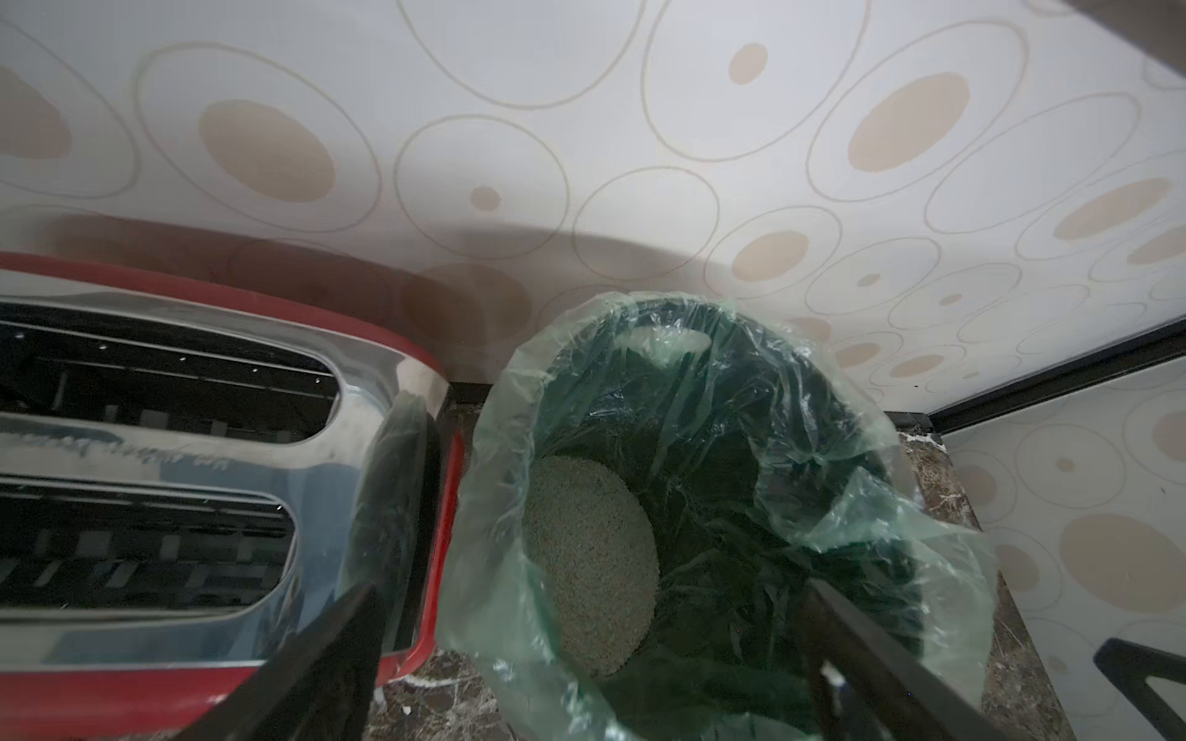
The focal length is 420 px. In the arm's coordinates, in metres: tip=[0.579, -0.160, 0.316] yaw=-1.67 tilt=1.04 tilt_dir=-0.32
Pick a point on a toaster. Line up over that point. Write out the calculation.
Toaster: pixel (232, 451)
Where the gripper would land: (541, 612)
Error right in the image ≈ -0.118 m
Error up in the image ≈ 0.054 m
Image right, in the arm's axes = (cos(yaw), sin(yaw)) = (cos(-1.67), sin(-1.67)) = (-0.099, -0.995)
Image up, in the arm's axes = (-sin(yaw), cos(yaw)) = (0.995, -0.099)
Move = error right · image right + error up · image up = -0.118 · (-0.099, -0.995) + 0.054 · (0.995, -0.099) = (0.065, 0.112) m
Target = tip + move = (0.579, -0.160) + (0.065, 0.112) = (0.644, -0.048) m
Length of the move = √(0.065² + 0.112²) = 0.129 m
Lined up to begin with (within 0.02 m)? 0.129 ≥ 0.02, so no
